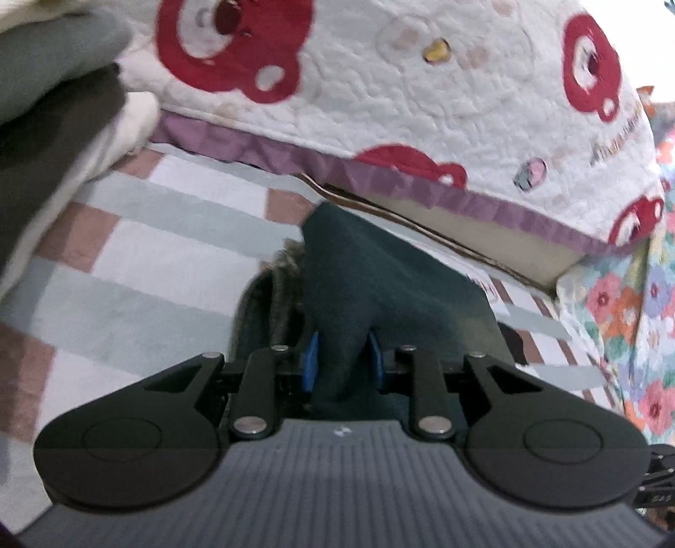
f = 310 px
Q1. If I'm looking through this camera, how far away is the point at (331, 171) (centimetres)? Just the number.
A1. 44

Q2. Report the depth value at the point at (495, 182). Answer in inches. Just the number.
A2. 19

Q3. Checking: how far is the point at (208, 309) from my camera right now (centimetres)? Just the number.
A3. 22

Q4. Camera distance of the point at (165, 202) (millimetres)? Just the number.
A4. 268

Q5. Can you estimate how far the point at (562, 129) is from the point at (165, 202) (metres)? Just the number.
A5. 0.62

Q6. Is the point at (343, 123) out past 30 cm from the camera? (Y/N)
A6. Y.

